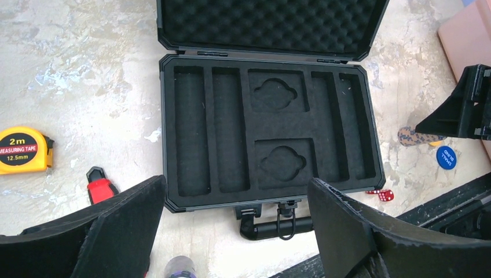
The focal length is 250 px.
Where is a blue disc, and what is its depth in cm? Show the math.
Location: (445, 153)
Edge pixels: (446, 146), (446, 169)
Apparent size = 169 - 146 = 23 px
Actual size ≈ 4.8 cm
Distance = focal length · actual size / apparent size = 250 · 4.8 / 23 = 52.2 cm
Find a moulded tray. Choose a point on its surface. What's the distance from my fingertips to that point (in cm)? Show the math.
Where the fingertips would meet: at (236, 181), depth ≈ 14.8 cm
Moulded tray: at (270, 127), depth ≈ 35.4 cm
Ahead = object depth - fingertip depth = 35.4 - 14.8 = 20.6 cm
Right of the fingertips ≈ 3.8 cm
Down from the fingertips ≈ -4.3 cm
Total distance = √(ahead² + right² + down²) = √(20.6² + 3.8² + (-4.3)²) = 21.4 cm
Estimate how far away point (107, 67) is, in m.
0.362
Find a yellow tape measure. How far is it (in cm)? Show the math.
Location: (26, 147)
Edge pixels: (26, 127), (26, 171)
Apparent size = 171 - 127 = 44 px
Actual size ≈ 5.4 cm
Distance = focal length · actual size / apparent size = 250 · 5.4 / 44 = 30.7 cm
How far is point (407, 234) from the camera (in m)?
0.066
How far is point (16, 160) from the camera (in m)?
0.294
